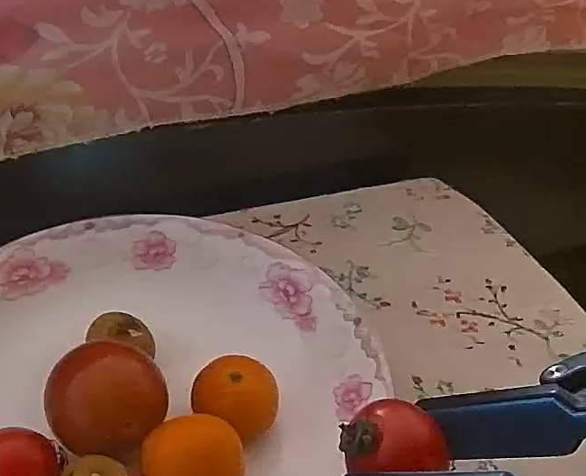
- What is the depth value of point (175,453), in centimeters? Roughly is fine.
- 20 cm from the camera.
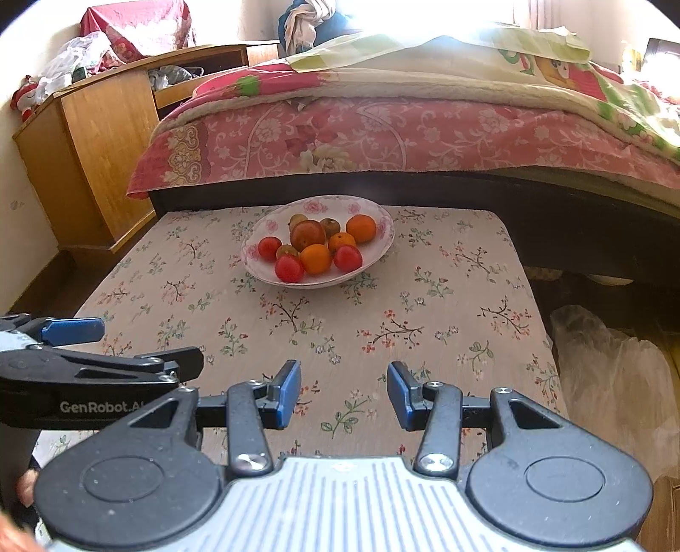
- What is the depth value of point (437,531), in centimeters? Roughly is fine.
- 4 cm from the camera.
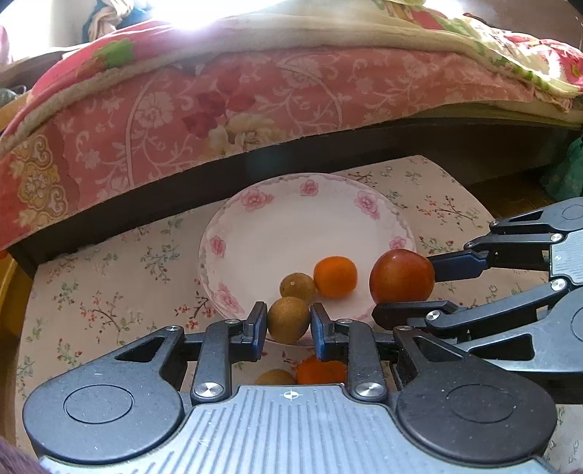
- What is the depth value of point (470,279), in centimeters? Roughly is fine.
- 22 cm from the camera.
